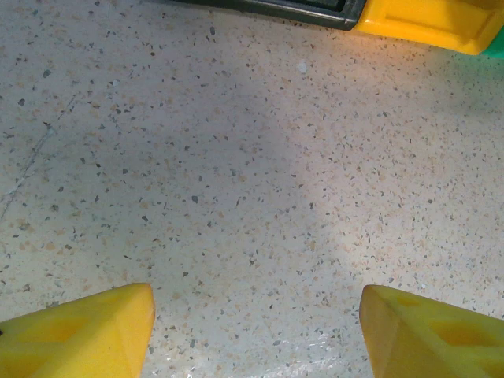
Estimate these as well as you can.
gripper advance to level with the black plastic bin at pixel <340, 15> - 14.1 centimetres
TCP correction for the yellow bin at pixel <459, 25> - right by 14.1 centimetres, up by 7.8 centimetres
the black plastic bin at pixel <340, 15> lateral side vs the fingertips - right
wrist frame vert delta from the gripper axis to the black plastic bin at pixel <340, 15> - up by 8.2 centimetres
